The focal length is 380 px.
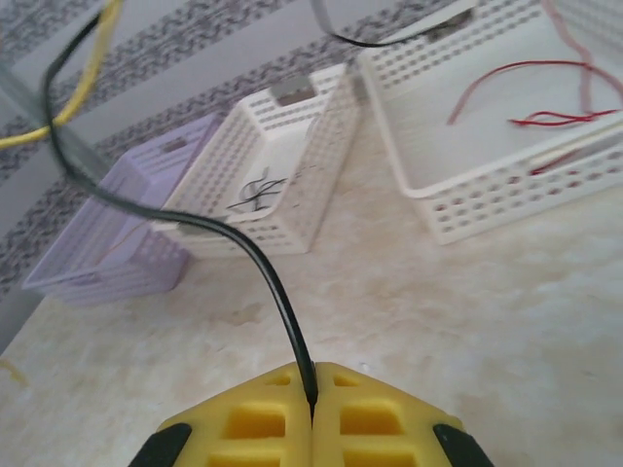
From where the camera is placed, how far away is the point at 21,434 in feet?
1.552

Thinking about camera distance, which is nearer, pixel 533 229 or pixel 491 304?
pixel 491 304

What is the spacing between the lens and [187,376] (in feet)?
1.330

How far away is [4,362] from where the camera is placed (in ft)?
2.024

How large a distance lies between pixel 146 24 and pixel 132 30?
31 millimetres

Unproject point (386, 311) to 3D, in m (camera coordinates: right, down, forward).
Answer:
(0.067, 0.066, 0.342)

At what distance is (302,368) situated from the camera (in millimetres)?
83

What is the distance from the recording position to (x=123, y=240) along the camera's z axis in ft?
2.299

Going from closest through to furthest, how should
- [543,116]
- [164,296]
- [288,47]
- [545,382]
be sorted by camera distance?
[545,382]
[543,116]
[164,296]
[288,47]

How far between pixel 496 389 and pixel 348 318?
0.447 feet

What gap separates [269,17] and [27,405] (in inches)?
25.71

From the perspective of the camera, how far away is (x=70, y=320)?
1.982 feet

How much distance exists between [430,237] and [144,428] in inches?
13.59

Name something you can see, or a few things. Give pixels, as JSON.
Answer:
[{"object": "thin black wire", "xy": [262, 267]}]

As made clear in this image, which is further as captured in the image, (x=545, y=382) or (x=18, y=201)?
(x=18, y=201)

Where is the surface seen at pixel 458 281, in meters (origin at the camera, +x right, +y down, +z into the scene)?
(0.125, 0.038, 0.327)

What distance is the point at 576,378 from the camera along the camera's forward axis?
242 mm

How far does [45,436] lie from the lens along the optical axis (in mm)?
449
